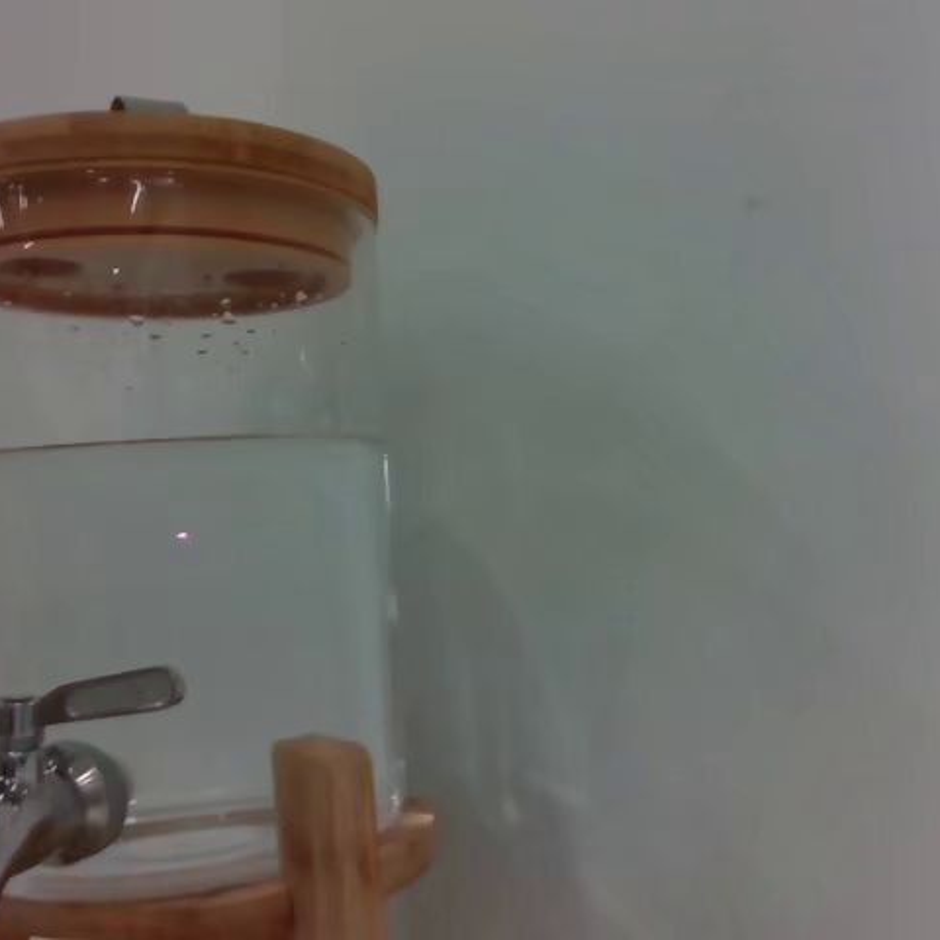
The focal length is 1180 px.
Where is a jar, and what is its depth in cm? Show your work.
Pixel: (143, 343)
Edges: (133, 111), (177, 891)
Apparent span = √((177 − 133)² + (891 − 111)²) = 781 px
Physical span ≈ 22.1 cm
Distance from the camera = focal length × physical span / apparent span = 1180 × 22.1 / 781 = 33.4 cm
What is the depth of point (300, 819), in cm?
33.2
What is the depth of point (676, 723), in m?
0.45
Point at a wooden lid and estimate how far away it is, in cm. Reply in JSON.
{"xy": [83, 138], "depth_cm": 33.4}
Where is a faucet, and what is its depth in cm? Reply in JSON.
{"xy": [53, 803], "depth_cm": 31.7}
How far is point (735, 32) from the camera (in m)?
0.43
